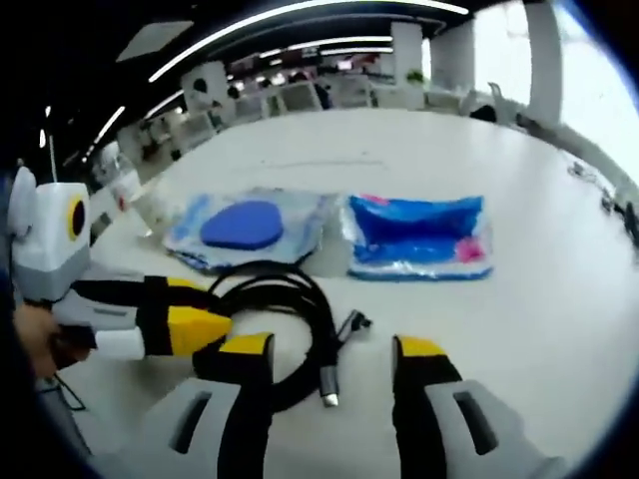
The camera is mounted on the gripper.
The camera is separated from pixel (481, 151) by 35.2 centimetres.
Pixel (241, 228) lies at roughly 21.6 centimetres from the camera.
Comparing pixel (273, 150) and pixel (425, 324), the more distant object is pixel (273, 150).
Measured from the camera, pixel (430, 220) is 17.0 centimetres away.
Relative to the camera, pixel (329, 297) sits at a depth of 15.7 centimetres.
